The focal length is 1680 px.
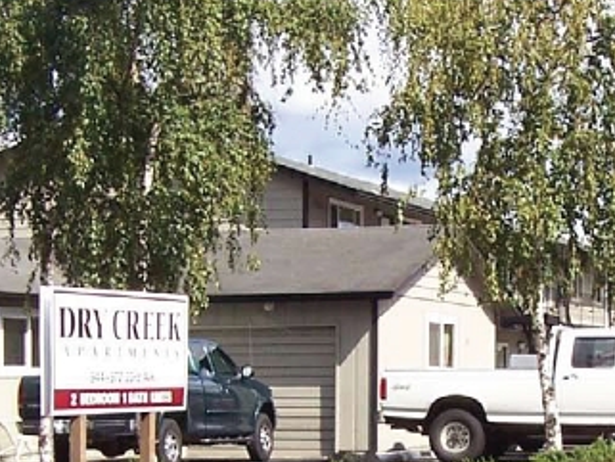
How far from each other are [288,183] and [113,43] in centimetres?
1881

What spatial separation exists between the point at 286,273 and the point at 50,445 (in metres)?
10.5

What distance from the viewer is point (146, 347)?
51.3ft

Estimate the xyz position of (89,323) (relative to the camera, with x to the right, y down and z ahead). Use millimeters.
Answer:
(-1951, 822, 14898)

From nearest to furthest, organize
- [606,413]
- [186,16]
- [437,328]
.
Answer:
[186,16] < [606,413] < [437,328]

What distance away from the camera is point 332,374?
27.8 metres

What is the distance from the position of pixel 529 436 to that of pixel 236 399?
4.37m

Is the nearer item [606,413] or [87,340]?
[87,340]

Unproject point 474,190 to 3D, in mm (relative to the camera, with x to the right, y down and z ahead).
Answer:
(1703, -411, 17270)

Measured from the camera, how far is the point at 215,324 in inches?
1138

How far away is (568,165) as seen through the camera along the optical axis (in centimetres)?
1690

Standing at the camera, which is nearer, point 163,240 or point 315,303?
point 163,240

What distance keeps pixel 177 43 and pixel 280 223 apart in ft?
61.0

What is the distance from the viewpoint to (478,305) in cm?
3355

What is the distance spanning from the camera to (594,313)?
44.8 m

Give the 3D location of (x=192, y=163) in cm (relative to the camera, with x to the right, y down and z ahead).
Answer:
(-125, -73, 1814)

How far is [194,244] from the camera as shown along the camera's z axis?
60.9 ft

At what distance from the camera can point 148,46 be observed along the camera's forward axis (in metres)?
18.3

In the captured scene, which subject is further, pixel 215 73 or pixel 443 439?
pixel 443 439

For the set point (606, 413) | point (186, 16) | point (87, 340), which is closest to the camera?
point (87, 340)

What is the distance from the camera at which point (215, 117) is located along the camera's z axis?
60.6 ft

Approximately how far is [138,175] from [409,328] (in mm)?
11270

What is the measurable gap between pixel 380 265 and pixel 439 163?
36.1ft
